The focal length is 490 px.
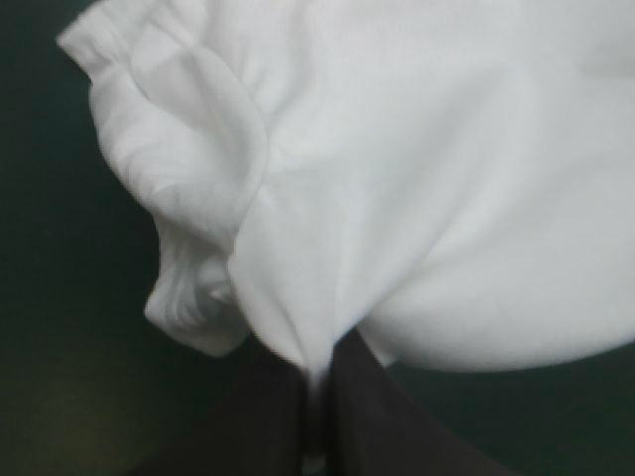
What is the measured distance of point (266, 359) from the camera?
91mm

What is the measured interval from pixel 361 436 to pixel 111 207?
220mm

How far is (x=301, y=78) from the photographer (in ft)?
0.692

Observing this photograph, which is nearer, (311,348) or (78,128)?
(311,348)

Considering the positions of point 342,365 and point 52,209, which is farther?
point 52,209

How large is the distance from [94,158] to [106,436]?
0.463ft

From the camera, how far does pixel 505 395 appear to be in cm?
26.9

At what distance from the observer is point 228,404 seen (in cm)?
7.6

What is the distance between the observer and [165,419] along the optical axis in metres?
0.251

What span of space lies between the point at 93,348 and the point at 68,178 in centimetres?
8.7

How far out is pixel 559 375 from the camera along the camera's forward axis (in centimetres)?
27.3

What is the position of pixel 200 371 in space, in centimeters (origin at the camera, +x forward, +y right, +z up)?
(25.4, -5.8, -8.2)

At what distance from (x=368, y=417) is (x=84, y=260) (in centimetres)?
21.8

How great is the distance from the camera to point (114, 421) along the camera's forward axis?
0.815 feet

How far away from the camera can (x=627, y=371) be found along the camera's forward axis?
0.912 feet

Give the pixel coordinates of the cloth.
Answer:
[397, 198]

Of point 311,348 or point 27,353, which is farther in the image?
point 27,353

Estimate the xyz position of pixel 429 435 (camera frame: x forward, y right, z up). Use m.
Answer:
(0.067, 0.016, -0.030)
